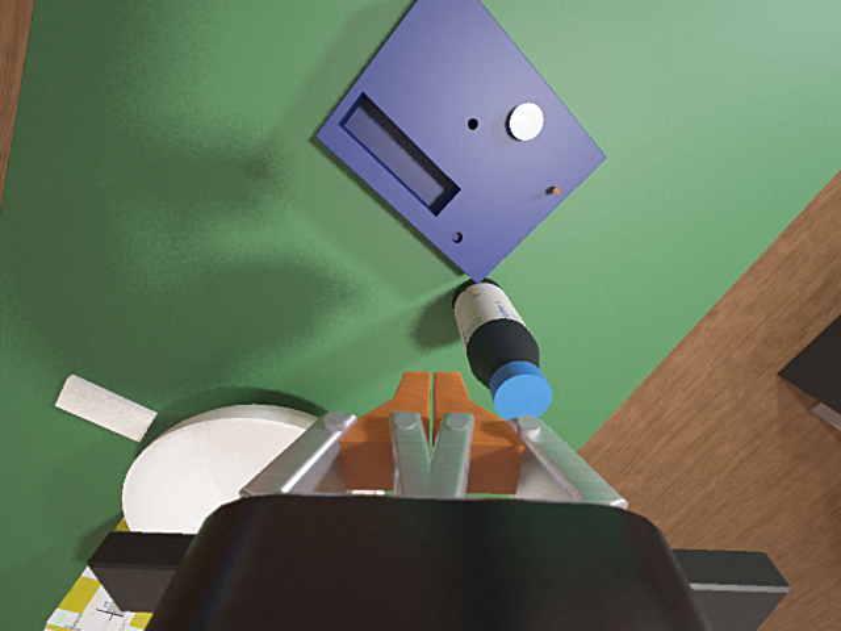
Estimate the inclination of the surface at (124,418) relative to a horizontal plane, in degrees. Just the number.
0

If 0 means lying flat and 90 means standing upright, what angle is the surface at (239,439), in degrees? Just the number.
0

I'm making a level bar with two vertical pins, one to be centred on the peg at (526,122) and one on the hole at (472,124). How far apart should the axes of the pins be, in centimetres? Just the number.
3.1

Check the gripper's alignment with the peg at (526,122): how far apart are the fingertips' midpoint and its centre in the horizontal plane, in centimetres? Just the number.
9.9

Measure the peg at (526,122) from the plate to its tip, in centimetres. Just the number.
0.7

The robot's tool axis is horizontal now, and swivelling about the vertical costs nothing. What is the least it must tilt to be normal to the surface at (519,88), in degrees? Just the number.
90

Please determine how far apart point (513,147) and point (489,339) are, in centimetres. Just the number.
12.2

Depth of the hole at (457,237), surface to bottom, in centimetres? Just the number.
0.8

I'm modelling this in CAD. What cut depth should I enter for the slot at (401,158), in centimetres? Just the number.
3.0

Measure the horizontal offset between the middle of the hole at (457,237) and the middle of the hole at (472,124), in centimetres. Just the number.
7.0

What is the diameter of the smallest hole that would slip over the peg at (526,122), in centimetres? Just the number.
2.0

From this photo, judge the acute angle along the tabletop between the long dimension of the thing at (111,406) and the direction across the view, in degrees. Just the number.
36

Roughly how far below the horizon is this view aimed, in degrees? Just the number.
66

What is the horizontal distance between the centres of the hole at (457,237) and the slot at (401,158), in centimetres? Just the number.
6.2

